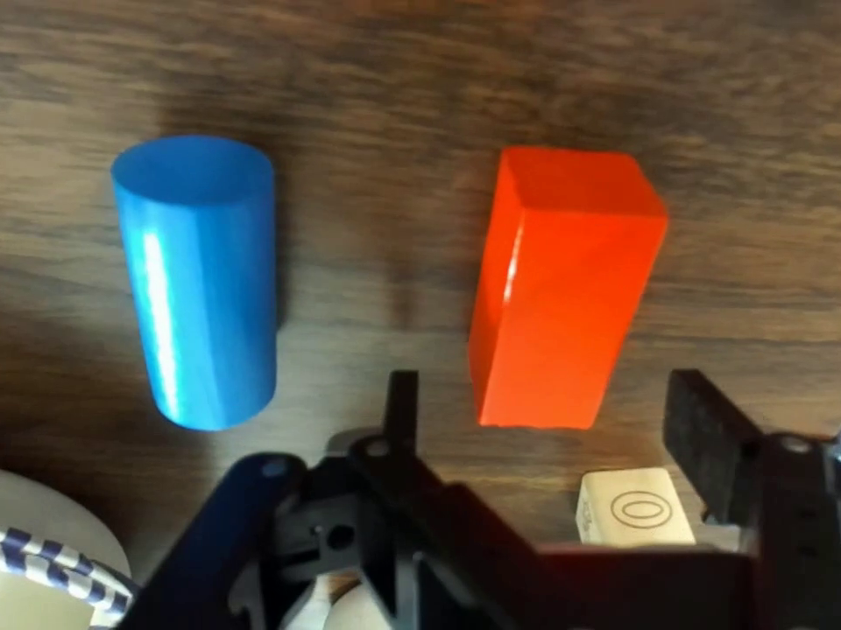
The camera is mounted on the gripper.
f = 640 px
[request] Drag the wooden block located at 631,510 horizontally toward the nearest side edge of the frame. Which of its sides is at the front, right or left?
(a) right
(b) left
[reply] (a)
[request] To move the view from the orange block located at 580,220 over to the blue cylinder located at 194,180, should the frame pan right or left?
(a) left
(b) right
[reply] (a)
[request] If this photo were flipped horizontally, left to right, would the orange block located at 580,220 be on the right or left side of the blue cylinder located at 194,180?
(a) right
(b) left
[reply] (b)
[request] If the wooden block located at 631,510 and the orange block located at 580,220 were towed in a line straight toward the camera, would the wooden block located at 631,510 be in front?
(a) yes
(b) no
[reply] (b)
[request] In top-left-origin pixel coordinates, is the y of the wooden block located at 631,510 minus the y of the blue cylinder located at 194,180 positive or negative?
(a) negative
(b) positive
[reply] (b)
